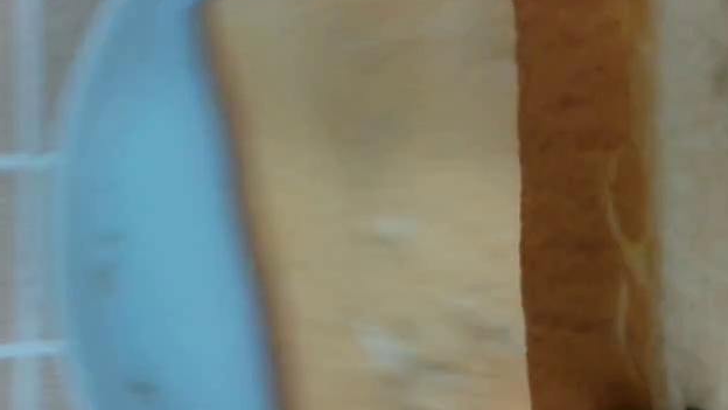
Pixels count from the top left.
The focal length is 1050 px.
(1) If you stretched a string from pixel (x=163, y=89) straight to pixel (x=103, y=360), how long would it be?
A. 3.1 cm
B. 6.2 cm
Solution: B
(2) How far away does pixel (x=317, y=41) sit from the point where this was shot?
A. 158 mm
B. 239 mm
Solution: B
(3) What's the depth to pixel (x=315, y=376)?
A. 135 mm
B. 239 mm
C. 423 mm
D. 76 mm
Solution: B
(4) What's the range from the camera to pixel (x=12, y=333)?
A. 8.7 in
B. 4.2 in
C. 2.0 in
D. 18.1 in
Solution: A
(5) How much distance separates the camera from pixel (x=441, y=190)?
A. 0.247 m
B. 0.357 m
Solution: A
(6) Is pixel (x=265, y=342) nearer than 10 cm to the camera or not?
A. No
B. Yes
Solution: A
